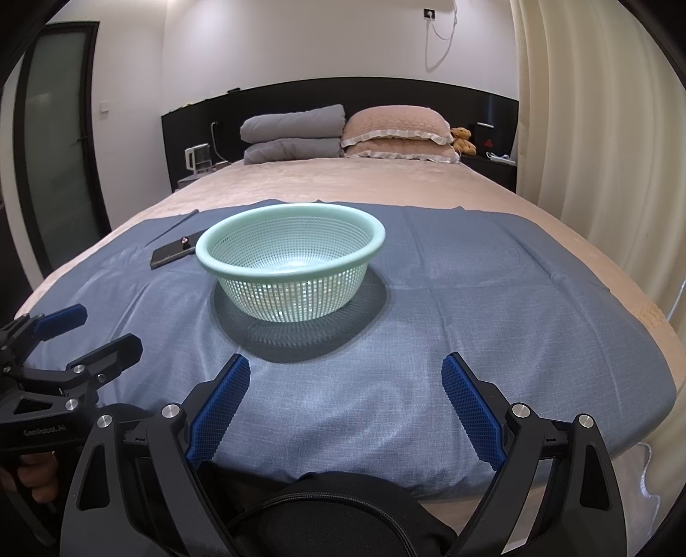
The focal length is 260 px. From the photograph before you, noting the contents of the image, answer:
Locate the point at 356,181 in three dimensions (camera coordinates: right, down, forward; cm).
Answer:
(4.6, -33.0, 79.8)

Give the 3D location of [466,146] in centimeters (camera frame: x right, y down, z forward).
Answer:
(84.8, -94.2, 147.8)

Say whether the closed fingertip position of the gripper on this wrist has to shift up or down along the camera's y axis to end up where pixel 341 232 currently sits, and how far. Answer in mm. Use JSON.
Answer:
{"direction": "up", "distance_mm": 106}

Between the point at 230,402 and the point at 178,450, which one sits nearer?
the point at 178,450

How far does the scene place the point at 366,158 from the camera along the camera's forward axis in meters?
1.35

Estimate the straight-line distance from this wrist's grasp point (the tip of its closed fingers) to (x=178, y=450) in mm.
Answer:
91

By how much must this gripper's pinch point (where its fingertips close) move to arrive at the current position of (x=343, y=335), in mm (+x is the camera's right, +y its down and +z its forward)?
(0, 12, 120)

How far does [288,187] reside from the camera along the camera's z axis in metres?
0.74

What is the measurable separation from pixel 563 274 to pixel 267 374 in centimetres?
43.1

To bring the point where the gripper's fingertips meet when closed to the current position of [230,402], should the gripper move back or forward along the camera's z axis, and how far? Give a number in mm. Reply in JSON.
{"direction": "back", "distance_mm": 42}

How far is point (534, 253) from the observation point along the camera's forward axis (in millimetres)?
362

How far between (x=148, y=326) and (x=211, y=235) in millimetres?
141

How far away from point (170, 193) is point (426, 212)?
242.0cm

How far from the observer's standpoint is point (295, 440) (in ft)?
0.57

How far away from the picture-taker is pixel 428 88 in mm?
1395

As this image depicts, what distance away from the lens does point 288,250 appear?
0.37m

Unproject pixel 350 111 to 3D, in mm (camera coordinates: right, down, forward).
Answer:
(56, -1203, 1550)

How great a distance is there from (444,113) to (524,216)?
139.1cm

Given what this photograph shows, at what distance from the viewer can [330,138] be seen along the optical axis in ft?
4.49

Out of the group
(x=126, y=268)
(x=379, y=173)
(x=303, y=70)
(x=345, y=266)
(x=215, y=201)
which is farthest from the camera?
(x=303, y=70)

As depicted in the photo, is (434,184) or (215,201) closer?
(215,201)

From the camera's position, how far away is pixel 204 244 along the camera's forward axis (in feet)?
0.81

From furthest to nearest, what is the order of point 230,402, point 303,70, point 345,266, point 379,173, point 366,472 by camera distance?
point 303,70 → point 379,173 → point 345,266 → point 366,472 → point 230,402

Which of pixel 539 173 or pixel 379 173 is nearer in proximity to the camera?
pixel 379 173

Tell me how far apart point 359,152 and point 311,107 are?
1.960ft

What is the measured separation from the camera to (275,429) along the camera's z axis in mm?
179

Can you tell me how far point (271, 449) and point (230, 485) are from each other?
51 millimetres
